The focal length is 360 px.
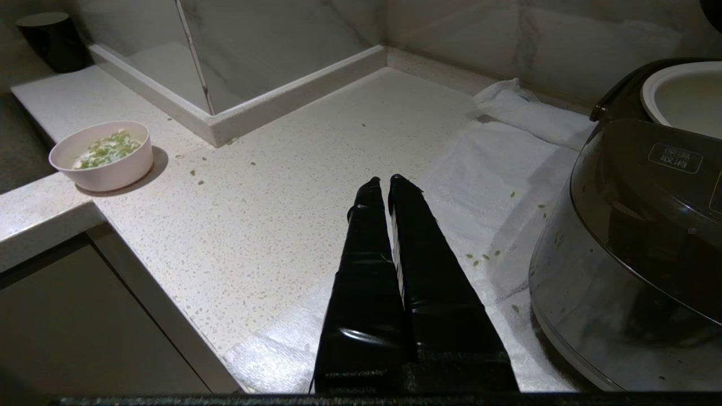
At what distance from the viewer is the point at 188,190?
0.492 metres

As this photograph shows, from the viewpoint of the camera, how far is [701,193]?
171mm

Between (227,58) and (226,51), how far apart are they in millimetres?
10

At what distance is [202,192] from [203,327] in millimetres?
205

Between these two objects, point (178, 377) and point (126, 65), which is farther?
point (178, 377)

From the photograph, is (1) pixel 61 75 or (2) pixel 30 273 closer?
(2) pixel 30 273

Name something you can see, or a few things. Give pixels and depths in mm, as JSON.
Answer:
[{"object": "dark rice cooker", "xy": [638, 225], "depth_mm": 185}, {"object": "bowl", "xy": [104, 155], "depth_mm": 505}]

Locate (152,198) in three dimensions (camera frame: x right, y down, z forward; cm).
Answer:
(-27.4, -1.0, 48.2)

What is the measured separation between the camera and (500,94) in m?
0.581

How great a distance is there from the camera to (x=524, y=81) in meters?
0.622

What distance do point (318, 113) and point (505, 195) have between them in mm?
346

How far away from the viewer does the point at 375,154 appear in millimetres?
546

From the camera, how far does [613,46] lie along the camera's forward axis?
0.514 meters

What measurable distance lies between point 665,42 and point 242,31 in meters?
0.579

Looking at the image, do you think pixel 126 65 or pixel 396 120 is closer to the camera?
pixel 396 120

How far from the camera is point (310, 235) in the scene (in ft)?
1.412

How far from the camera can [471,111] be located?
631 mm

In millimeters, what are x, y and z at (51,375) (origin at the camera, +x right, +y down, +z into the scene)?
(-485, 266, 576)
